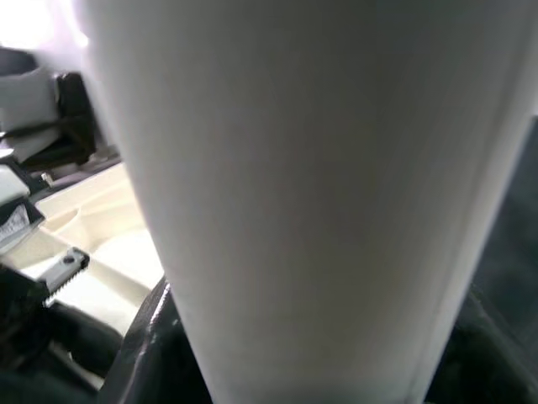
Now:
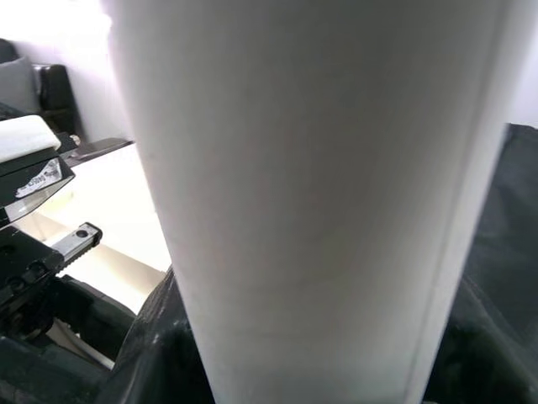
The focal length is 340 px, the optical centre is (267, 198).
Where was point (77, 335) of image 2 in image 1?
[67, 357]
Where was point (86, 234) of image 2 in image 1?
[72, 259]
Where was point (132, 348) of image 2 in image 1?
on the gripper
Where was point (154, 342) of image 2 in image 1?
on the gripper
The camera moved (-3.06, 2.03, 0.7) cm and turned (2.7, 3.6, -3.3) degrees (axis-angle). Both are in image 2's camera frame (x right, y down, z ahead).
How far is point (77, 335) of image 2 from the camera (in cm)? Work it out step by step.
Same point in image 1: (67, 357)
Lens distortion: small
Without the rotation = (67, 357) rotated by (-2.7, -3.6, 3.3) degrees = (22, 371)
Parallax in x = 22 - 77 = -55 px
Pixels from centre = 22 - 267 = -245 px
Depth = (focal length * move right - pixels from centre * move ahead) / parallax = (340 * (-3.06) - (-245) * 0.7) / (-55) = (-1040.4 - (-171.5)) / (-55) = -868.9 / (-55) = 15.8 cm
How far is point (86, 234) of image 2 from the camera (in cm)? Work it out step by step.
Same point in image 1: (72, 259)
Lens distortion: small
Without the rotation = (72, 259) rotated by (-2.7, -3.6, 3.3) degrees = (37, 266)
Parallax in x = 37 - 86 = -49 px
Pixels from centre = 37 - 267 = -230 px
Depth = (focal length * move right - pixels from centre * move ahead) / parallax = (340 * (-3.06) - (-230) * 0.7) / (-49) = (-1040.4 - (-161)) / (-49) = -879.4 / (-49) = 17.9 cm
